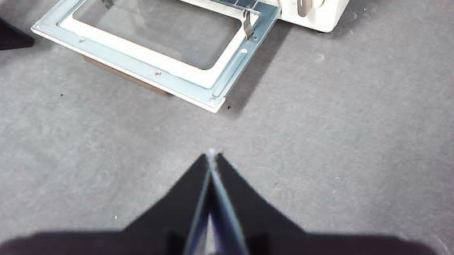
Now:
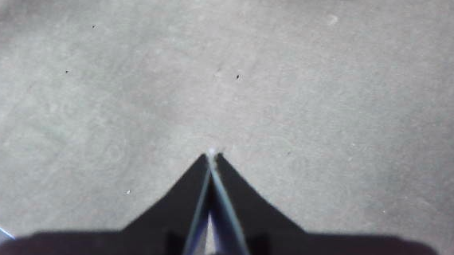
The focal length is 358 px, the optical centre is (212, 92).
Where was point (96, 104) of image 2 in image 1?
[89, 128]
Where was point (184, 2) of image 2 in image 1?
[180, 34]
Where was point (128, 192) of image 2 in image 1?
[116, 217]
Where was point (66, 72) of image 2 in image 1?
[61, 95]
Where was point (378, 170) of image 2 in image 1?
[361, 203]
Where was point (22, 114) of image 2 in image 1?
[14, 135]
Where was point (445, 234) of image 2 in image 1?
out of view
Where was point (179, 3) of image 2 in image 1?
[175, 35]
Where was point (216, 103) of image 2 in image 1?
[207, 131]
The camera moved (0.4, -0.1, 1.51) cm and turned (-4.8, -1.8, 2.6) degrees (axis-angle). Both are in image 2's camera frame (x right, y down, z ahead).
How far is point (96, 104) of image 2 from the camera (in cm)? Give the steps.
Match in image 1: (89, 128)
Lens distortion: small
Corrected for the turn = (89, 128) rotated by (4.8, 1.8, -2.6) degrees = (103, 103)
Parallax in x = 103 - 96 = 7 px, too small to triangulate
Depth by eye ≈ 43.0 cm
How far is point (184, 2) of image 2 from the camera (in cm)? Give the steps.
Match in image 1: (180, 34)
Lens distortion: small
Corrected for the turn = (180, 34) rotated by (4.8, 1.8, -2.6) degrees = (188, 4)
Parallax in x = 188 - 184 = 4 px, too small to triangulate
Depth by eye ≈ 47.9 cm
